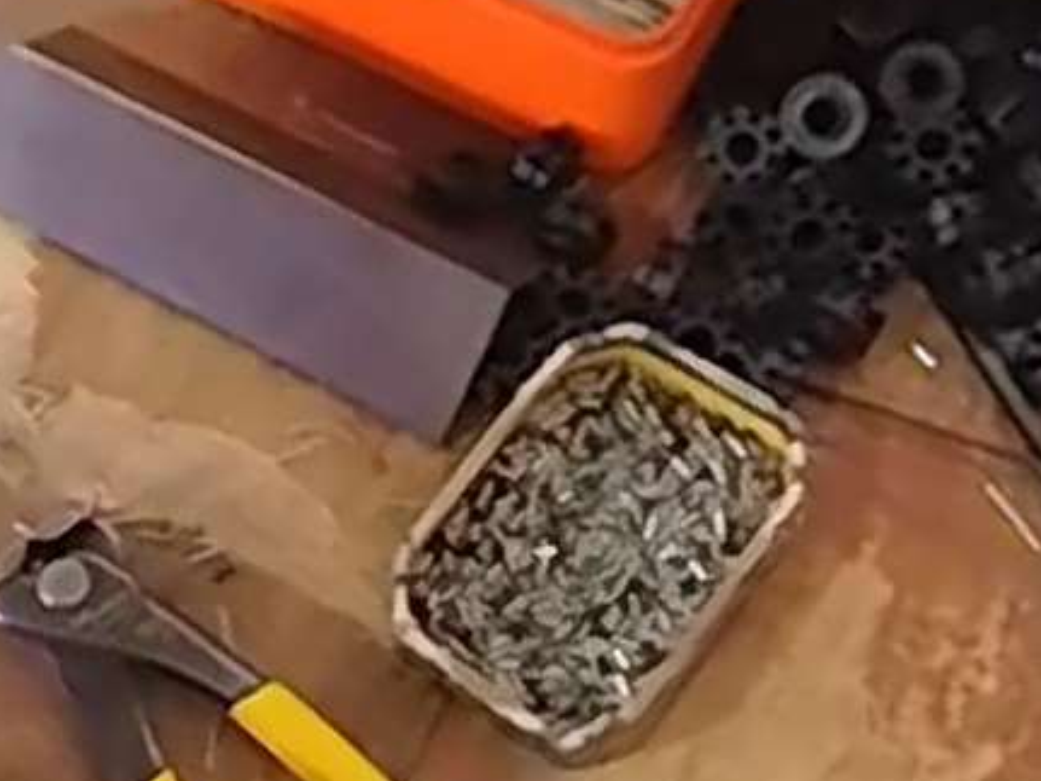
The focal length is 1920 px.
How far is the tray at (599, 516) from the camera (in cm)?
40.7
